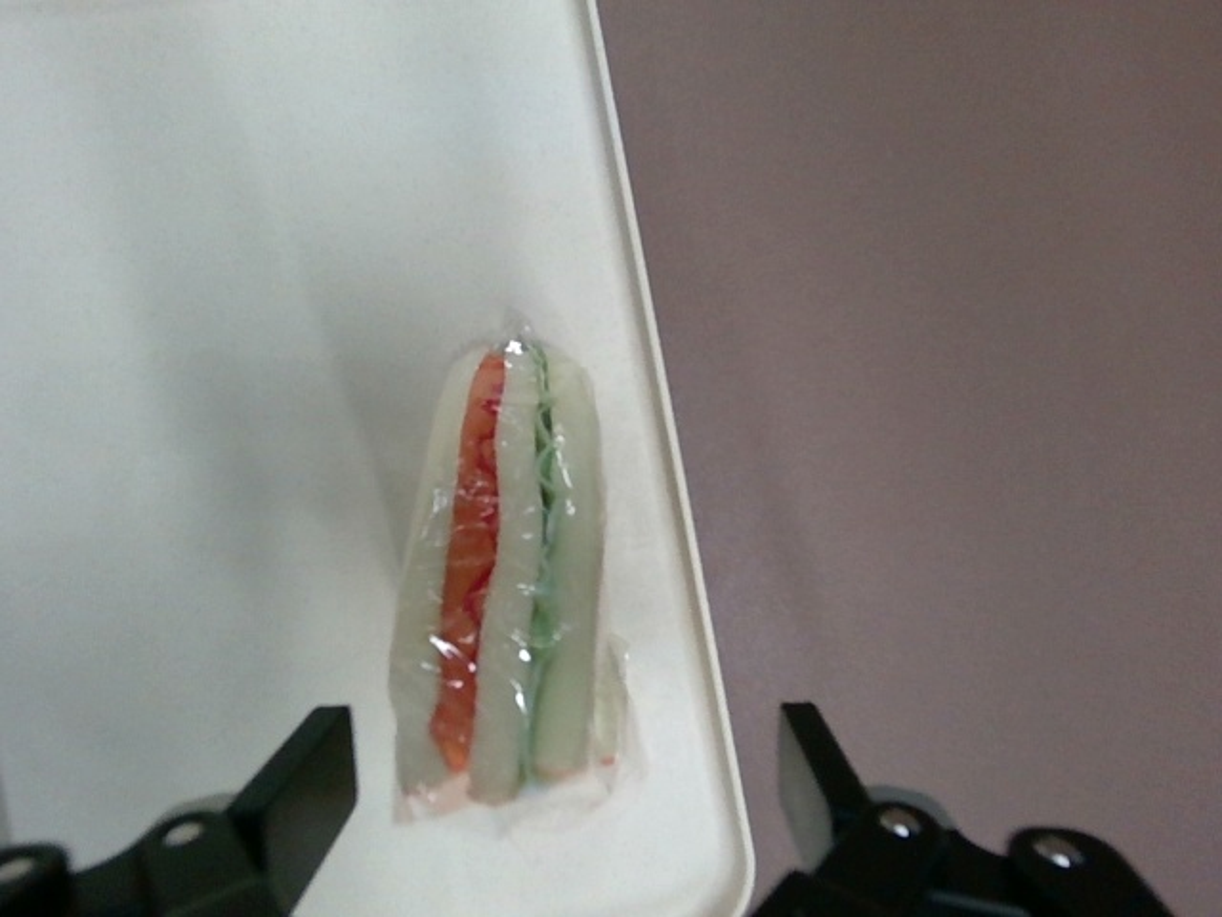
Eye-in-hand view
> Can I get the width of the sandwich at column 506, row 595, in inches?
roughly 2 in
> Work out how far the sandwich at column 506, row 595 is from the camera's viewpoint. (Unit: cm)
roughly 18 cm
